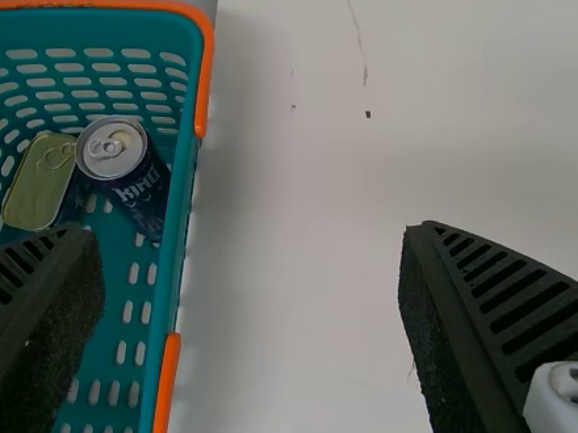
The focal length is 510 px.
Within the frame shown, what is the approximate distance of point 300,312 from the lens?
13.57 inches

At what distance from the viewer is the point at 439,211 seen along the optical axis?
1.193 feet

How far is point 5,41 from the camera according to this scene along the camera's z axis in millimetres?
417

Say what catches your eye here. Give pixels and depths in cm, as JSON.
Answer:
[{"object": "basket", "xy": [176, 264], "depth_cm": 30.0}]

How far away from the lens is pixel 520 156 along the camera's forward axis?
375 millimetres

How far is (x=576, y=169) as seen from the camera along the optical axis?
1.214 ft

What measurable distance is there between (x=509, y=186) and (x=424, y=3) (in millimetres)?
176

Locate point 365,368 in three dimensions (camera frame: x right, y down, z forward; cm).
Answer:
(4.9, 9.6, 33.1)

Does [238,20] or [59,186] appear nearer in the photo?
[238,20]

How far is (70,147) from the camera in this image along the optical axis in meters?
0.500

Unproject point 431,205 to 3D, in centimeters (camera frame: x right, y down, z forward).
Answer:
(10.1, -0.8, 36.6)

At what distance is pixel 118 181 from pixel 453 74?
10.67 inches

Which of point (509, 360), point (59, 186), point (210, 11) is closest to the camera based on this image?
point (509, 360)

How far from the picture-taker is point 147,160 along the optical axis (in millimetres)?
377

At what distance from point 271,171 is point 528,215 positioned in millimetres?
186

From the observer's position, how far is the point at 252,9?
43.1 centimetres

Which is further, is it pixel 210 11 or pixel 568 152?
pixel 210 11
